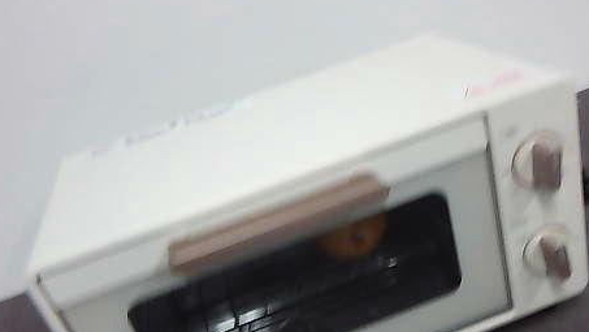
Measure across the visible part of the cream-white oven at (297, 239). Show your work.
Physical size ≈ 35.5 cm
Edge pixels: (48, 322), (578, 146)
Size in pixels = √((578 − 48)² + (322 − 146)²) = 558 px
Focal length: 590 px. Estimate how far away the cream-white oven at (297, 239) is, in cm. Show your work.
Distance from the camera = focal length × physical size / size in pixels = 590 × 35.5 / 558 = 37.5 cm
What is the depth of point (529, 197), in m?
0.406
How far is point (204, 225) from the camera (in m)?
0.354
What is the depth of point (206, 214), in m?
0.351
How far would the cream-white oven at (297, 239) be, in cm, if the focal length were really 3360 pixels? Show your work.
Distance from the camera = focal length × physical size / size in pixels = 3360 × 35.5 / 558 = 213.8 cm
